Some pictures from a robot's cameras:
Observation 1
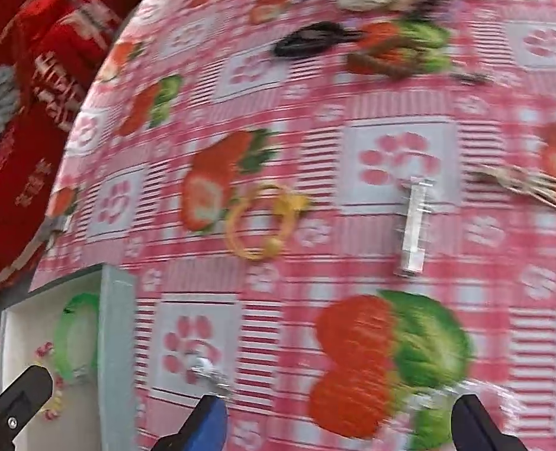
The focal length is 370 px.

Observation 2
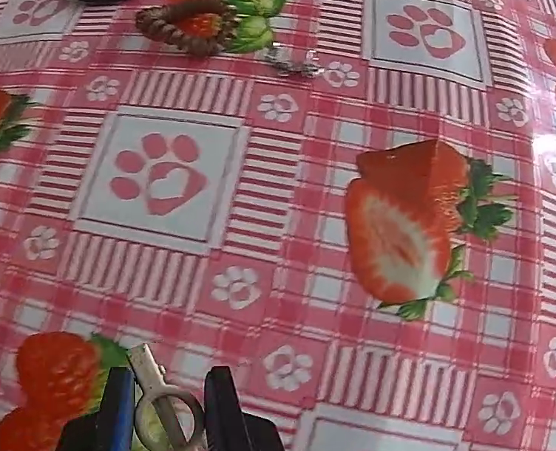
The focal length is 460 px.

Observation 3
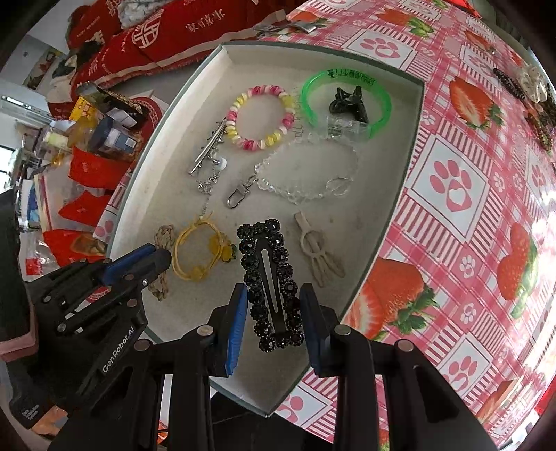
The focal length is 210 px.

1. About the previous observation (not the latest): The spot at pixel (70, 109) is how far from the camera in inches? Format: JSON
{"result_in": 9.0}
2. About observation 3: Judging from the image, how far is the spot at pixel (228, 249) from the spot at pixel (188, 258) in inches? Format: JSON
{"result_in": 1.8}
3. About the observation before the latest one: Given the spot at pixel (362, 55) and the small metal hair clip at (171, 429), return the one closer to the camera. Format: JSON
{"result": "small metal hair clip at (171, 429)"}
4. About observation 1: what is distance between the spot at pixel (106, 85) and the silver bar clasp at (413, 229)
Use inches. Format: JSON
{"result_in": 18.1}
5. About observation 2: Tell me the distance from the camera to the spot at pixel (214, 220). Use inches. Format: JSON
{"result_in": 8.0}
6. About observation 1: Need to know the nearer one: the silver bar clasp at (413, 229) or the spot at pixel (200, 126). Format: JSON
{"result": "silver bar clasp at (413, 229)"}
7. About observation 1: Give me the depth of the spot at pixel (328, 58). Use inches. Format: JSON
{"result_in": 11.1}
